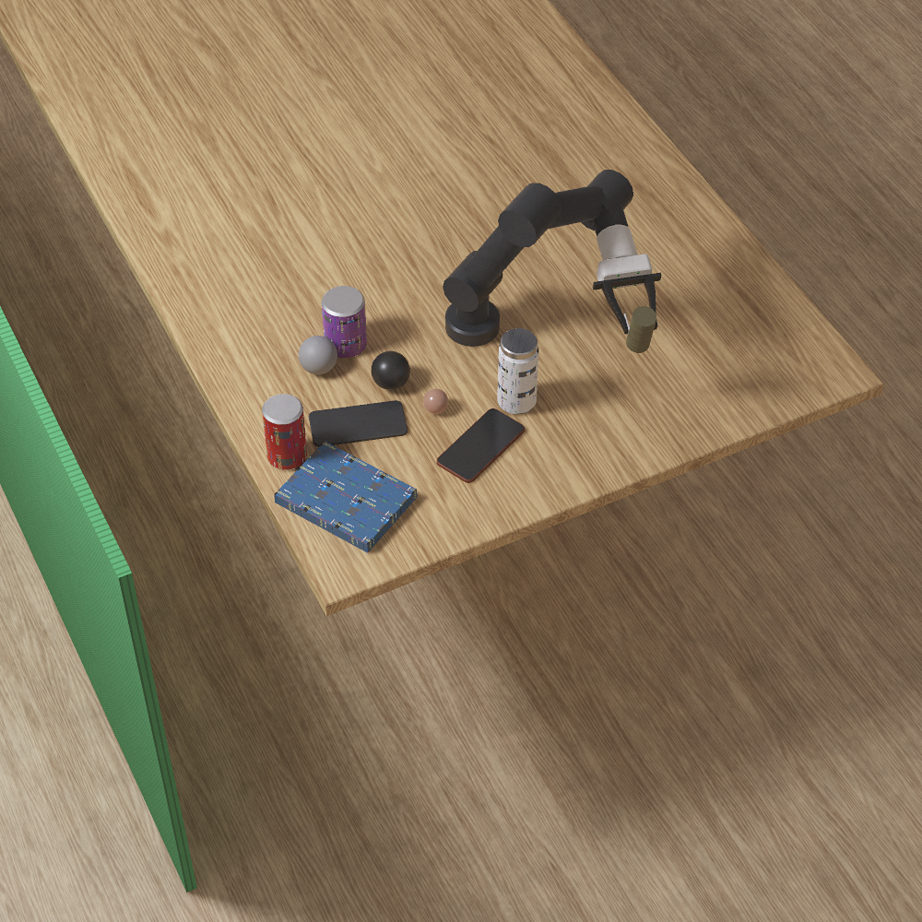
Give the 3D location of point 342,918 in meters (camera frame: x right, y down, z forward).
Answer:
(-0.207, 0.799, 3.394)

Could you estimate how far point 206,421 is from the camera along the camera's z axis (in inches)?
163.01

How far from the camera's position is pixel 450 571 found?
12.749ft

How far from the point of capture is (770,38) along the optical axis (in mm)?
4999

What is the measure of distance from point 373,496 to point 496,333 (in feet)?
1.406

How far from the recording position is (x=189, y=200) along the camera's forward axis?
142.66 inches

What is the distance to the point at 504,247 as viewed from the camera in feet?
10.418

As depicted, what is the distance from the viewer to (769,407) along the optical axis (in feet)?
10.811

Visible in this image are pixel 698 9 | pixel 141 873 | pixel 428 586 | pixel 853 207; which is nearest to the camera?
pixel 141 873

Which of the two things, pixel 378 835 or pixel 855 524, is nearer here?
pixel 378 835

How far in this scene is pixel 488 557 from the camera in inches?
153.89

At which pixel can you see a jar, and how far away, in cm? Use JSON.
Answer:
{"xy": [517, 371], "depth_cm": 319.3}

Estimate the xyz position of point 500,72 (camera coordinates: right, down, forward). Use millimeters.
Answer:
(78, -774, 3871)

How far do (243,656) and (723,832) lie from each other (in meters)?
0.970

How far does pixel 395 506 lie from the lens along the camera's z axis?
3122 mm

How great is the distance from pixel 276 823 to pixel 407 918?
11.98 inches

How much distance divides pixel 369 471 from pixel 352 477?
0.029 meters

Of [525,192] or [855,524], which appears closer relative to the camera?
[525,192]
